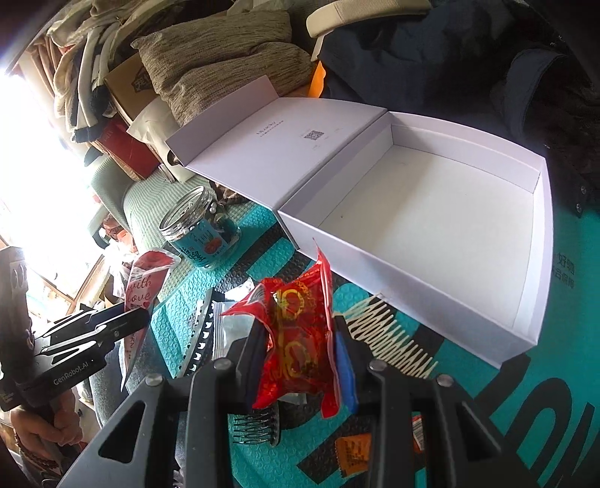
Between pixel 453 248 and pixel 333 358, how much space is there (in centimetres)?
16.0

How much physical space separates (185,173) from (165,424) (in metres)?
0.556

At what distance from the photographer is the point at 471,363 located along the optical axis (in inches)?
4.90

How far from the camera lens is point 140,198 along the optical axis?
608mm

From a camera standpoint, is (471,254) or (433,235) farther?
(433,235)

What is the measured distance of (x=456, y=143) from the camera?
0.694ft

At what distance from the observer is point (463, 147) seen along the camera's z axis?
0.208 metres

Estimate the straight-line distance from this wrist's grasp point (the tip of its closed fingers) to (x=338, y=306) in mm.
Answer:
73

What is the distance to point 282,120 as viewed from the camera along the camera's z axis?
0.293 meters

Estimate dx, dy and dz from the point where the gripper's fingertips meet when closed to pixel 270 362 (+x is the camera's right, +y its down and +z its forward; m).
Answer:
(-0.015, 0.014, -0.024)

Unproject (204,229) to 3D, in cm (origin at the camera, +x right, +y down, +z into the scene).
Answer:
(-10.5, -3.3, 23.9)

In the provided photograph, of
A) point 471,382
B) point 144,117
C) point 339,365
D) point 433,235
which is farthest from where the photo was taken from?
point 144,117

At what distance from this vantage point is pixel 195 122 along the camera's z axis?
294mm

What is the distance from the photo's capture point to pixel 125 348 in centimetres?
15.6

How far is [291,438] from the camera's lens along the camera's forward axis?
140 mm

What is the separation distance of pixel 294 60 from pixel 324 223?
0.394 m

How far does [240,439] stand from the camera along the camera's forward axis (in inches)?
5.68

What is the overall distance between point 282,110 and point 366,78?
148 millimetres

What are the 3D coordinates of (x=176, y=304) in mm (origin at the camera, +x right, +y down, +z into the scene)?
(-158, 58, 265)

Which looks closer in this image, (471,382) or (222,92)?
(471,382)

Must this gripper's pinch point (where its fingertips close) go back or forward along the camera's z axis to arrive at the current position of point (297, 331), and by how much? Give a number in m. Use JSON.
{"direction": "back", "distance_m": 0.021}

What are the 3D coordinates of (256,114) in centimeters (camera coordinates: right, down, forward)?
(-7.4, -25.4, 34.3)

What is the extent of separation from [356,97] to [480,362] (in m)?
0.355

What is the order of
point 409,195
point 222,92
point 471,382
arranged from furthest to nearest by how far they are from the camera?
point 222,92, point 409,195, point 471,382

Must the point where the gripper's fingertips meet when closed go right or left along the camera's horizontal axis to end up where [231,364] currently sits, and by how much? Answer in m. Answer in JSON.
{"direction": "left", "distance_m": 0.026}

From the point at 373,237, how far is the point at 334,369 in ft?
0.495

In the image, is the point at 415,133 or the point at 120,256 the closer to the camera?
the point at 415,133
